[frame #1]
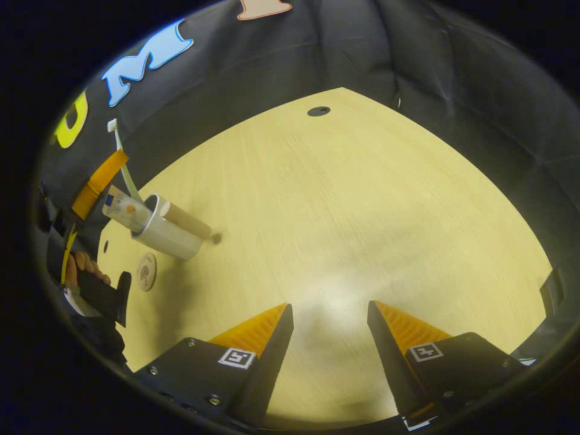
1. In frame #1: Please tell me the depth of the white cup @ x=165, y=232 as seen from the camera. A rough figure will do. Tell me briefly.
Close to 22 centimeters.
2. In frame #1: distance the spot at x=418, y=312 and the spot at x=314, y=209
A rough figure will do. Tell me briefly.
roughly 18 centimeters
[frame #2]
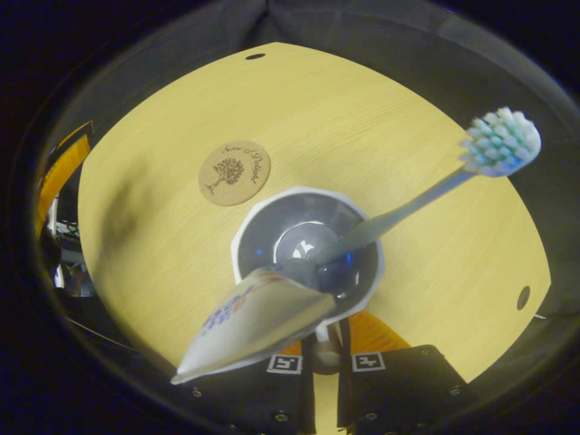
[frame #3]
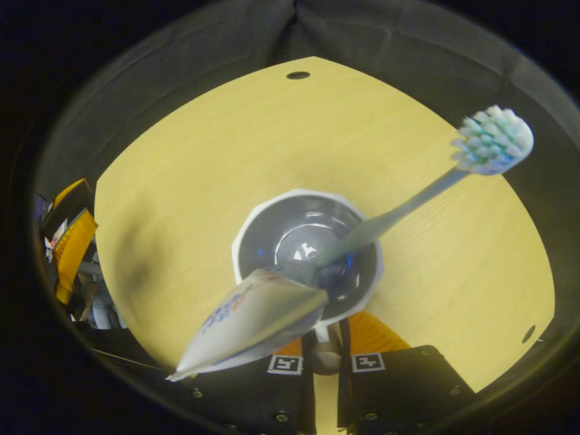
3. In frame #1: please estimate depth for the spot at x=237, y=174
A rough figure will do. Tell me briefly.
35 centimeters from the camera.
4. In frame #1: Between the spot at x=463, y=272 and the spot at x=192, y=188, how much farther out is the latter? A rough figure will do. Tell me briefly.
The spot at x=192, y=188 is farther by 24 centimeters.
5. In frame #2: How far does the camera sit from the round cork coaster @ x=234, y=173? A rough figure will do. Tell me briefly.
The round cork coaster @ x=234, y=173 sits about 25 centimeters away.
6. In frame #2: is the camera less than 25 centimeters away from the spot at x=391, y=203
yes
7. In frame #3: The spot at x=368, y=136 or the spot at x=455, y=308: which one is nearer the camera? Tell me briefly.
The spot at x=455, y=308 sits closer.
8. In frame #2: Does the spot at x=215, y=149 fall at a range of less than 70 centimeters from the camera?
yes
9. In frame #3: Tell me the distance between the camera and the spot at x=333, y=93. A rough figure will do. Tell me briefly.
31 centimeters, roughly.
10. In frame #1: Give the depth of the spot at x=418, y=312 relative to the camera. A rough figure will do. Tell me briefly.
It's roughly 14 centimeters from the lens.
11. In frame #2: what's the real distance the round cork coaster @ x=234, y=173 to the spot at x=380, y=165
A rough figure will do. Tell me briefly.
Estimated: 18 centimeters.
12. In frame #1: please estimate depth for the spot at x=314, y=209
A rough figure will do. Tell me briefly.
About 25 centimeters from the camera.
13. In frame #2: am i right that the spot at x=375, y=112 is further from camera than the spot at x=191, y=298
yes
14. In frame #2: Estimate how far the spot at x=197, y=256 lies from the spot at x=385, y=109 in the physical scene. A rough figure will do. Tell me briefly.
Just about 36 centimeters.
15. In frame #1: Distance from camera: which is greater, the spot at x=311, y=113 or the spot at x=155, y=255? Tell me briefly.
It's the spot at x=311, y=113.
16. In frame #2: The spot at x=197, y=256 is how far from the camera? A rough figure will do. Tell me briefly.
Depth: 22 centimeters.
